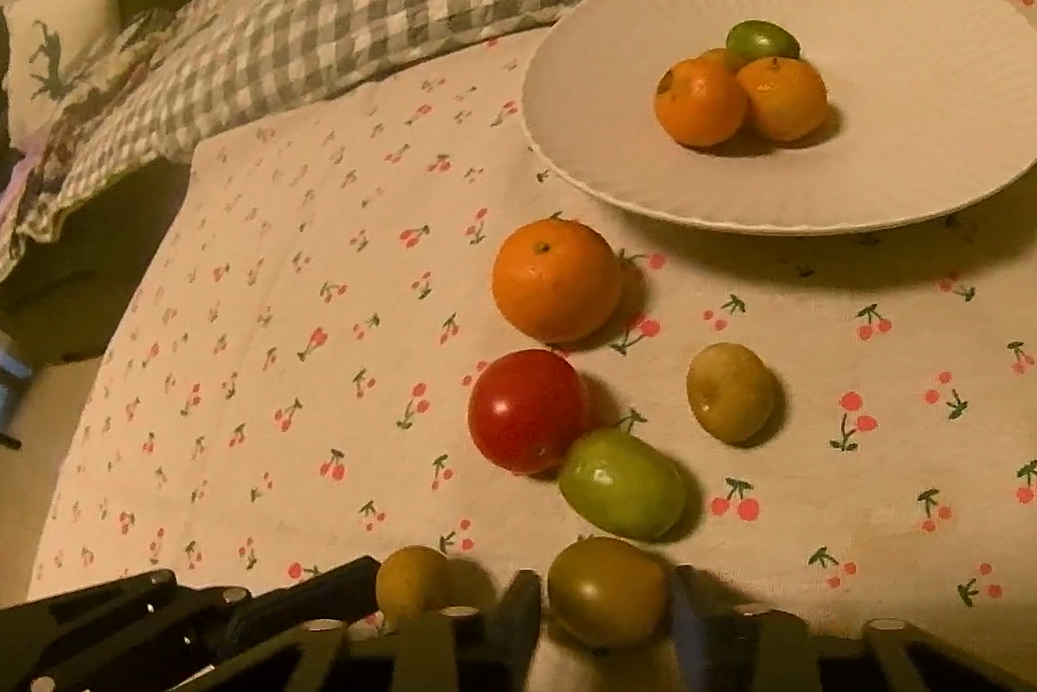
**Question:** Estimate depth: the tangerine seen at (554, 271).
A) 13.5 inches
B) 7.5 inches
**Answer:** B)

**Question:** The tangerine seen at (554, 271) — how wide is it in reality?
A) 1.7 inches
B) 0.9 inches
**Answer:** A)

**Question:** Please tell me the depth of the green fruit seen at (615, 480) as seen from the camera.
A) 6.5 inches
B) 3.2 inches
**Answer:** A)

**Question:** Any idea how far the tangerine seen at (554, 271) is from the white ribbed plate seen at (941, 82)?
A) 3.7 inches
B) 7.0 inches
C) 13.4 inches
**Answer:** B)

